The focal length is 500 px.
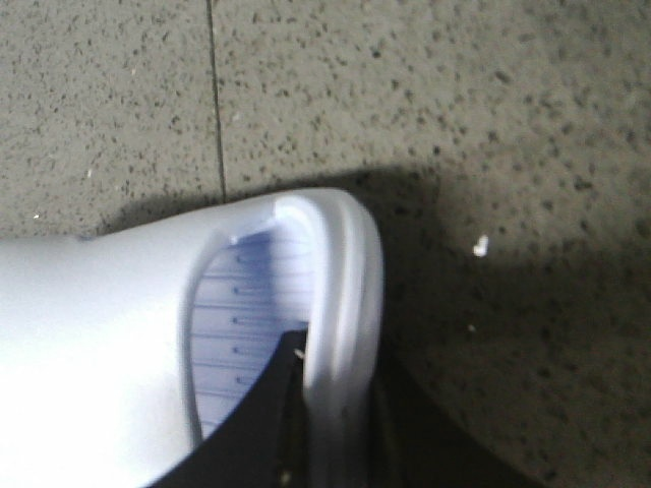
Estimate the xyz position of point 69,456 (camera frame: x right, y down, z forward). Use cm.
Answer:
(-6.4, 5.7, 12.8)

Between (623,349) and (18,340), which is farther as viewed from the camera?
(18,340)

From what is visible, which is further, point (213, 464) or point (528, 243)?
point (528, 243)

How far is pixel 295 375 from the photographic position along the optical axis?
91mm

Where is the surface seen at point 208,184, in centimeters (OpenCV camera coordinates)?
(-3.8, -1.6, 16.7)

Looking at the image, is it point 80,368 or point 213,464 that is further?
point 80,368

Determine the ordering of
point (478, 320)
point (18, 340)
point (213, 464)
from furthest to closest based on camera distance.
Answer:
point (18, 340) → point (478, 320) → point (213, 464)

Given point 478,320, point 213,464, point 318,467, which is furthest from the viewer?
point 478,320

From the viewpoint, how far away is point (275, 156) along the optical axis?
15.2 centimetres

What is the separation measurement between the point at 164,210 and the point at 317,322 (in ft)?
0.327

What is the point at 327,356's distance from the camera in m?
0.094

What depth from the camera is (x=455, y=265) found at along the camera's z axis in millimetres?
122

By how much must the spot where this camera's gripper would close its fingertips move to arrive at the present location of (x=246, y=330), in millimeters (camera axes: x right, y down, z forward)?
(-23, -5, 18)

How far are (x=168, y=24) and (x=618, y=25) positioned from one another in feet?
0.457

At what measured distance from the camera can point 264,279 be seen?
0.422 ft

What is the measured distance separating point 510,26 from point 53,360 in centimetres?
14.5

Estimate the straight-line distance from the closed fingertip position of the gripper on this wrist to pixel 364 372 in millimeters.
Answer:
25

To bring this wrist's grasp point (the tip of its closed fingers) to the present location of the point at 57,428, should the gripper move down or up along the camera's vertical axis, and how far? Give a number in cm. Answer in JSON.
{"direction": "down", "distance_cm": 1.9}

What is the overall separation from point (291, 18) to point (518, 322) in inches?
4.15

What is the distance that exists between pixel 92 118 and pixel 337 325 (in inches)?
6.01

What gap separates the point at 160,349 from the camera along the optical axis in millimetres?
124

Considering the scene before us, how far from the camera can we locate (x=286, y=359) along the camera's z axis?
9.8cm

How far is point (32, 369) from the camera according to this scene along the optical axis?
142 mm

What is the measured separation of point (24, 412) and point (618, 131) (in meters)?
0.163

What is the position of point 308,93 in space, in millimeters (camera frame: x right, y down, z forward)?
(-4, -40, 146)

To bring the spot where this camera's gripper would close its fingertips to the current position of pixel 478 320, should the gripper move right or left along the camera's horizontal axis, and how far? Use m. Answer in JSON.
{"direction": "right", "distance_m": 0.034}

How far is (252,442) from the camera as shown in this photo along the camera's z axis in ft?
0.235
